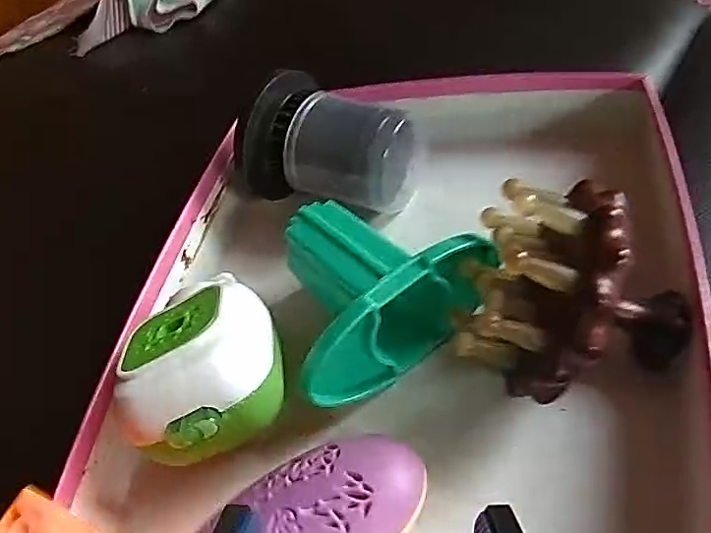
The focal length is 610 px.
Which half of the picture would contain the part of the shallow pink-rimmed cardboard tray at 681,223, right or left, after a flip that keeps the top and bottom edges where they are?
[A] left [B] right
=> [A] left
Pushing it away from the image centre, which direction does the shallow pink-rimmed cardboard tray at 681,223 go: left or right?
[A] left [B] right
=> [B] right
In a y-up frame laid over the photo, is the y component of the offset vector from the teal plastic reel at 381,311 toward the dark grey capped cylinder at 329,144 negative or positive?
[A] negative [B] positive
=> [B] positive
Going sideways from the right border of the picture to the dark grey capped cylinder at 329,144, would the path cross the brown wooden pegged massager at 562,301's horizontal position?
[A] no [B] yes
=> [B] yes
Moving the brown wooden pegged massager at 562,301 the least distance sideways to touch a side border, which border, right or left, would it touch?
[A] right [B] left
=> [A] right
